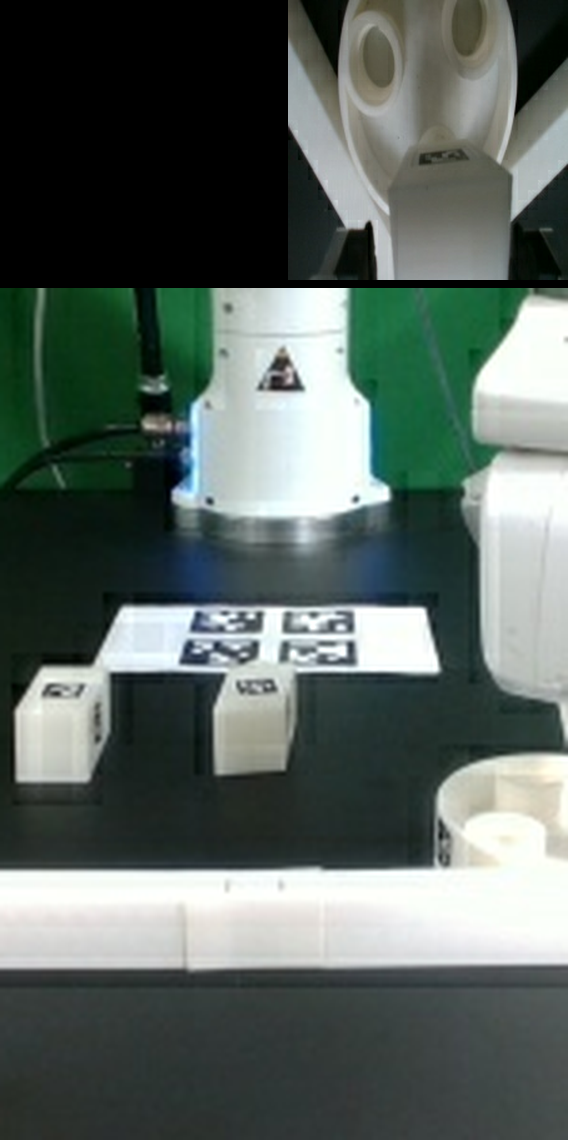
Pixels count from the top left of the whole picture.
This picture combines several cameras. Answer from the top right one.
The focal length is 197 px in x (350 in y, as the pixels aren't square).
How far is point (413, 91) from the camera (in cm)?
13.6
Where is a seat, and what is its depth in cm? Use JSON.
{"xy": [413, 119], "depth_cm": 13.9}
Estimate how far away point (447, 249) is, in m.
0.06
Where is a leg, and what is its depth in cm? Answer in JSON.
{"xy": [448, 206], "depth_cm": 5.9}
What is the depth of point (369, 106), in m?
0.12
